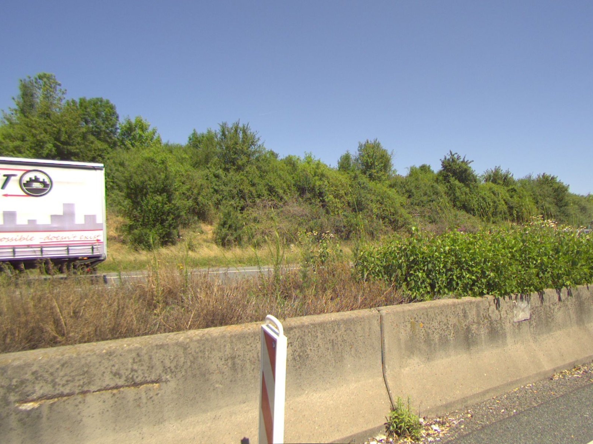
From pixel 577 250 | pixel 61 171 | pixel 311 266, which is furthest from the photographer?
pixel 61 171

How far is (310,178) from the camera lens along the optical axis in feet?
100

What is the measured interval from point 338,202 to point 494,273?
2752cm

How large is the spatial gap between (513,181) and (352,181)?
28.6m

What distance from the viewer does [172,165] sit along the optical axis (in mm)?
25896

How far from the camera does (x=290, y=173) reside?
3149 centimetres

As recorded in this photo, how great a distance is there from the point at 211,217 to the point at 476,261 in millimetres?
22604

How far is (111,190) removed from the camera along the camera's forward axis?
12382 mm

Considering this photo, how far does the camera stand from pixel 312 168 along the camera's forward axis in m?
32.4

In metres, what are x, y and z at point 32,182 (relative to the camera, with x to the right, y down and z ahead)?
(-7.88, -1.12, 11.38)

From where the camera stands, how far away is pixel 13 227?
11126mm

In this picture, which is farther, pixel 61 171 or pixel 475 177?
pixel 475 177

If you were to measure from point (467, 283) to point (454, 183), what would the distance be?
4019cm

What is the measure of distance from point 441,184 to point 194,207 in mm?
28535

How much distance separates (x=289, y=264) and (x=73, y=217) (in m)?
10.4

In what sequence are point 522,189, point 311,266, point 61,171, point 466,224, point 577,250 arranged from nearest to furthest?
point 311,266 → point 577,250 → point 61,171 → point 466,224 → point 522,189

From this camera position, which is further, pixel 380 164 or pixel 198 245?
pixel 380 164

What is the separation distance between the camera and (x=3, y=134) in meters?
23.5

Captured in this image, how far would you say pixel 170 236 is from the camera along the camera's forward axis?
23.3m

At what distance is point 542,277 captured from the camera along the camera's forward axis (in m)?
3.87

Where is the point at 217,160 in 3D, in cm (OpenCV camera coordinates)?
(-630, -474, 2969)

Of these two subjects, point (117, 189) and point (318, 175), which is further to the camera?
point (318, 175)

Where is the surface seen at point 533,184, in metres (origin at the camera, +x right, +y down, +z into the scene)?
(33.18, -5.11, 49.31)
